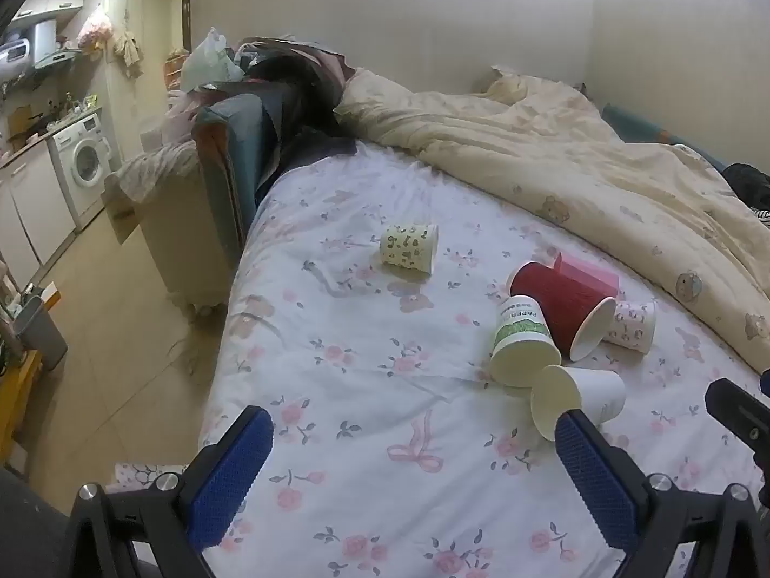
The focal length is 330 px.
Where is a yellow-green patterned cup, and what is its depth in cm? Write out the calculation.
Pixel: (410, 245)
Opposite edges: (379, 250), (437, 250)
Apparent size = 437 - 379 = 58 px
Real size ≈ 7.6 cm
Distance from the camera = focal length * real size / apparent size = 330 * 7.6 / 58 = 43.2 cm
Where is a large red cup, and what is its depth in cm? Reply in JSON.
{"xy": [568, 300], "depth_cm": 34.3}
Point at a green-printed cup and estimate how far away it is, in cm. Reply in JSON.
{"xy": [522, 340], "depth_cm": 30.0}
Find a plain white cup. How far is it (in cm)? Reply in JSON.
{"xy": [582, 398], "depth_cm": 24.4}
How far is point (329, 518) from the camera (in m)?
0.212
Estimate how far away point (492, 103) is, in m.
1.108
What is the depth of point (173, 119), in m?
0.578
